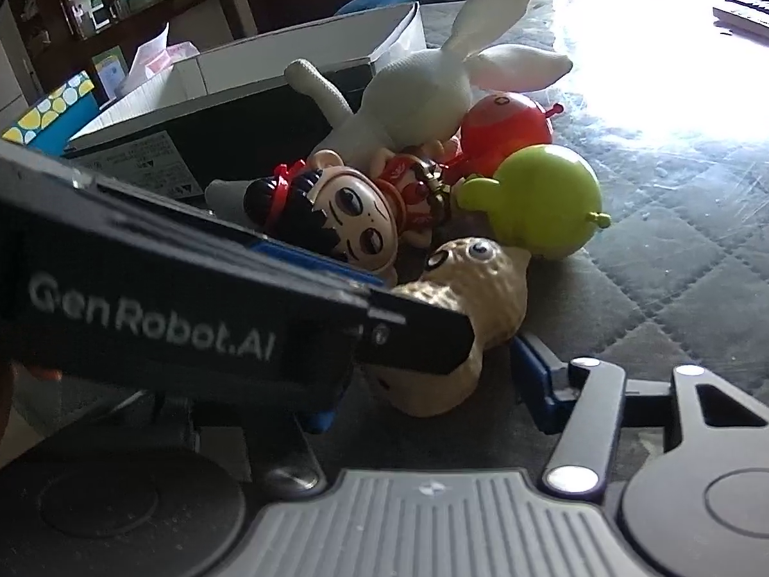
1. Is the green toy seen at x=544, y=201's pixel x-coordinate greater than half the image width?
yes
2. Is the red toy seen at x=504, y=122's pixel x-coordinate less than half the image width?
no
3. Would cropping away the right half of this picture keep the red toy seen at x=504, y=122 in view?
no
